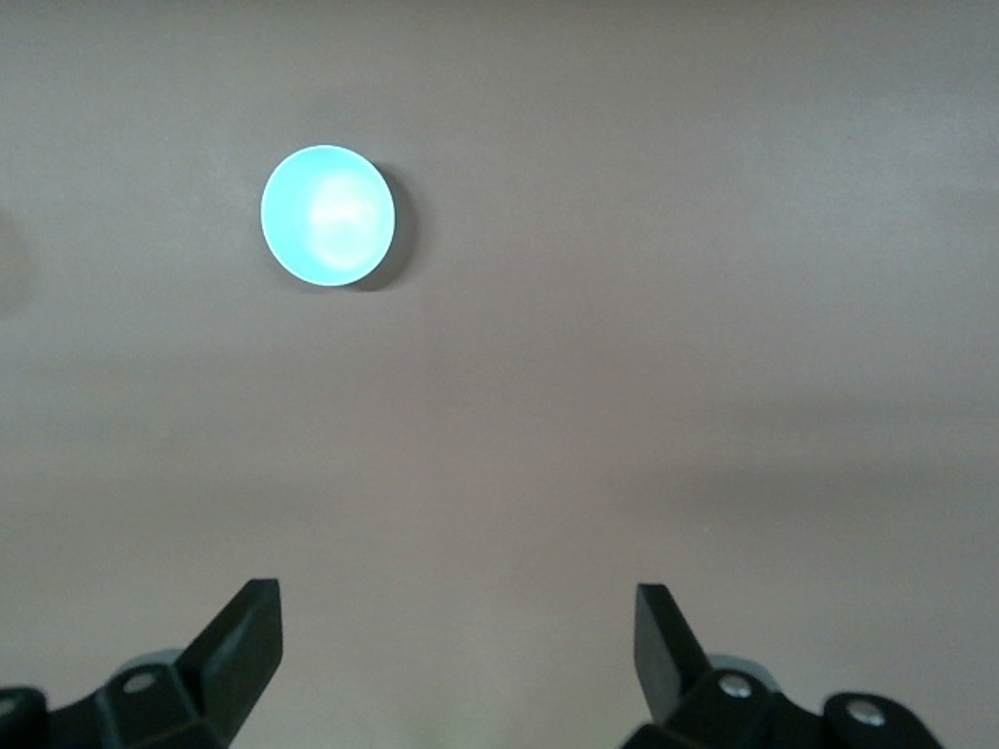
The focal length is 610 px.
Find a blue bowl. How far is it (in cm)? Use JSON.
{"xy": [328, 211], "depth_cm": 56.6}
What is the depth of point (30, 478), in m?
0.637
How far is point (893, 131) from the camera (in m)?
0.529
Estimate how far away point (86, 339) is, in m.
0.608
